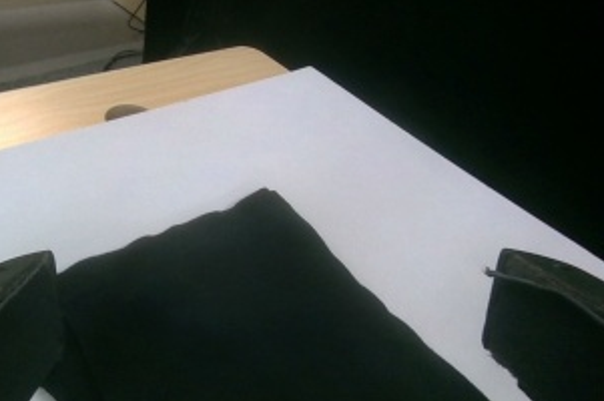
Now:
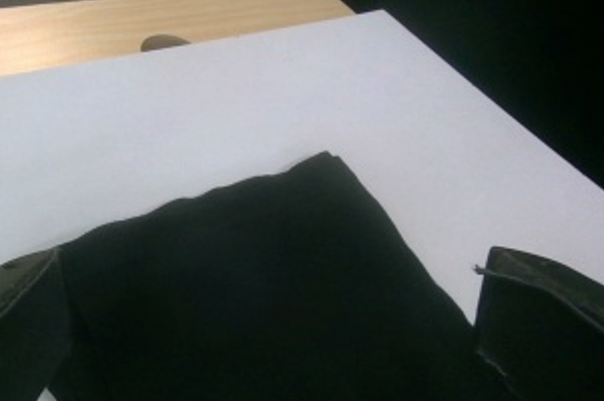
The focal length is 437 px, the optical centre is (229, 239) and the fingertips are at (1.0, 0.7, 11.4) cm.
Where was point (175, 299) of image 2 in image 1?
[147, 313]
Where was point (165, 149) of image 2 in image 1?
[130, 198]
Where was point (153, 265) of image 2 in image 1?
[126, 287]
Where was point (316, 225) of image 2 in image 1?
[259, 248]
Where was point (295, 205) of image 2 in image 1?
[241, 233]
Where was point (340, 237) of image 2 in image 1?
[280, 256]
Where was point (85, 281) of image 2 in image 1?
[72, 302]
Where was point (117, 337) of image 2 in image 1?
[102, 345]
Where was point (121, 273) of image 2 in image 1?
[101, 295]
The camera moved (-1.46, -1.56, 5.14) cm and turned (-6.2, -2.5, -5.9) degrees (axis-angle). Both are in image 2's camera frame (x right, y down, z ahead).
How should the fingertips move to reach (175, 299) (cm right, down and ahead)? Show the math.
Same point in image 1: (147, 313)
Lens distortion: small
With the camera's turn undone = (147, 313) rotated by (6.2, 2.5, 5.9) degrees = (163, 257)
Parallax in y = 257 - 299 = -42 px
Pixels from centre = 257 - 239 = 18 px
Depth = (focal length · move down - pixels from centre · move ahead) / parallax = (437 · (-1.56) - 18 · 5.14) / (-42) = (-681.72 - 92.52) / (-42) = -774.24 / (-42) = 18.4 cm
Right of the camera = (x - centre x) · depth / focal length = (175 - 229) · 18.4 / 437 = -2.3 cm
Down from the camera = (y - centre y) · depth / focal length = (299 - 239) · 18.4 / 437 = 2.5 cm
From the fingertips = (right, down, depth) - fingertips = (-2.3, 2.5, 18.4) - (1.0, 0.7, 11.4) = (-3.3, 1.8, 7.0) cm
Is that point where the fingertips would close? no
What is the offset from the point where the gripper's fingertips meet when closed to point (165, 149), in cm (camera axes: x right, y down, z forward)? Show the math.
Same point in image 1: (130, 198)
Lens distortion: small
With the camera's turn undone = (130, 198) rotated by (6.2, 2.5, 5.9) degrees = (156, 141)
Parallax in x = 156 - 165 = -9 px, too small to triangulate
Depth ≈ 26.5 cm
Right of the camera = (x - centre x) · depth / focal length = (165 - 229) · 26.5 / 437 = -3.9 cm
Down from the camera = (y - centre y) · depth / focal length = (149 - 239) · 26.5 / 437 = -5.5 cm
From the fingertips = (right, down, depth) - fingertips = (-3.9, -5.5, 26.5) - (1.0, 0.7, 11.4) = (-4.9, -6.2, 15.1) cm
Is that point where the fingertips would close? no
